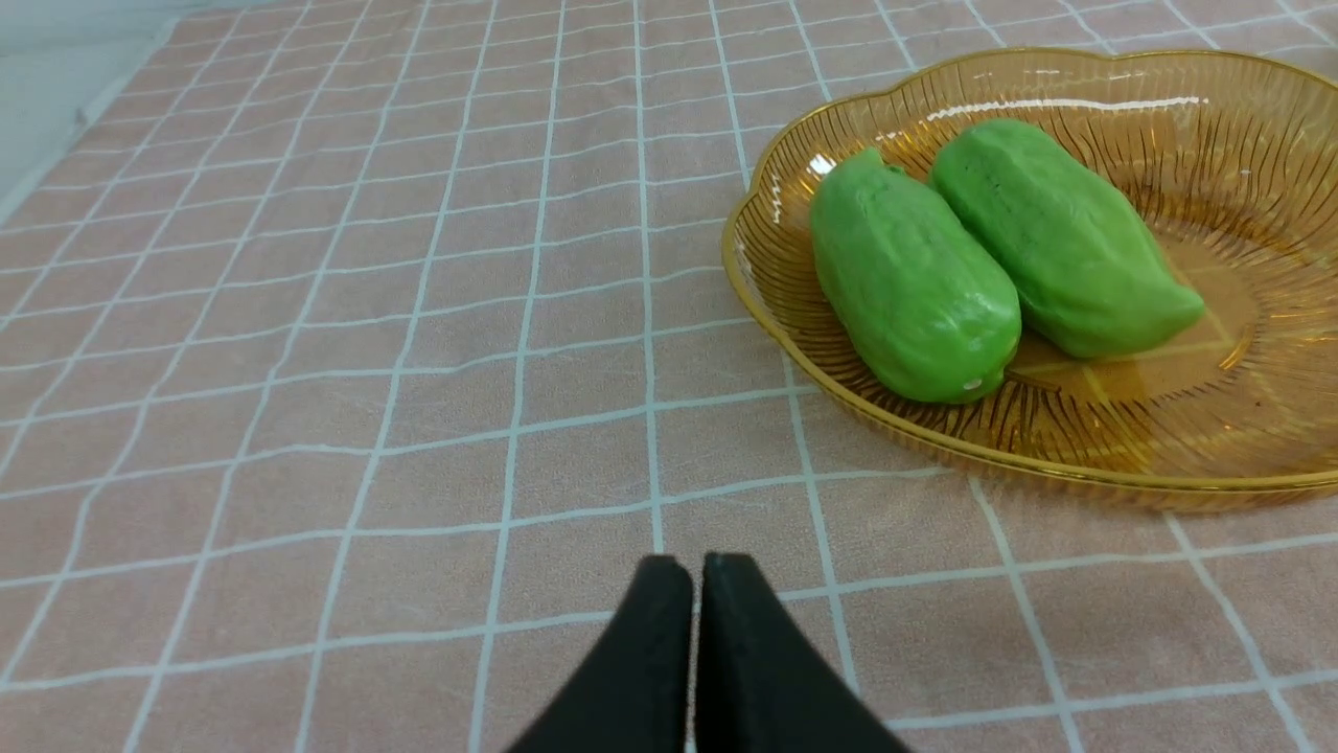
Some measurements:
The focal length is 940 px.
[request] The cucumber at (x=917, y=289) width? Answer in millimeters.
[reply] I'd put it at 50 mm.
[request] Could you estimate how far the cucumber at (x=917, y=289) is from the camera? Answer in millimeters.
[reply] Looks like 289 mm.
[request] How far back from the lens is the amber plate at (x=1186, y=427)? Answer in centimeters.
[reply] About 29.2 cm.
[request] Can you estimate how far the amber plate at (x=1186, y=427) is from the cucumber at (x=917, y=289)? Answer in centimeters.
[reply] About 9.3 cm apart.
